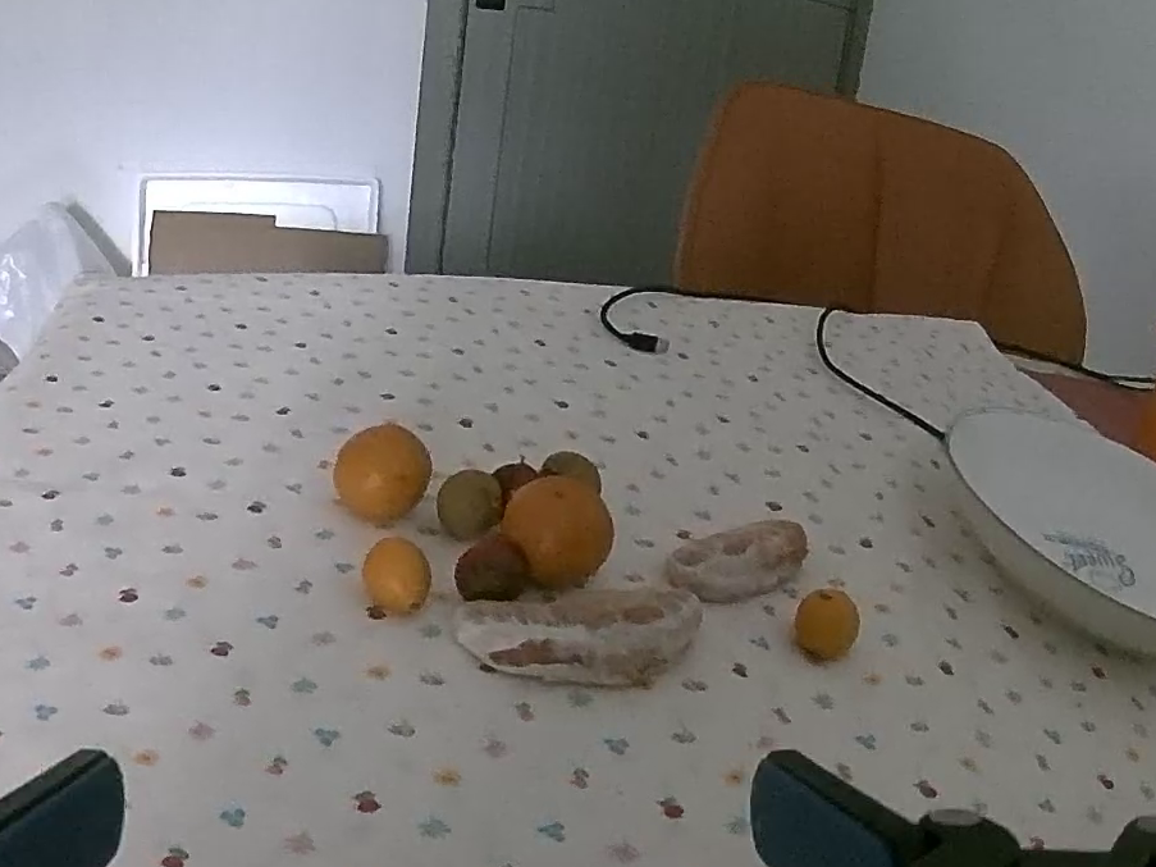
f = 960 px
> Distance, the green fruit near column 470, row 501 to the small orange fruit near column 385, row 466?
Taking depth into account, the green fruit near column 470, row 501 and the small orange fruit near column 385, row 466 are 1.4in apart.
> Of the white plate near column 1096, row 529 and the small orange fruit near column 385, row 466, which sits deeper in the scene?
When the white plate near column 1096, row 529 and the small orange fruit near column 385, row 466 are compared by camera distance, the farther is the white plate.
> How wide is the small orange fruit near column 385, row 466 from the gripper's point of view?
To grasp the small orange fruit near column 385, row 466, the gripper must open about 1.5in.
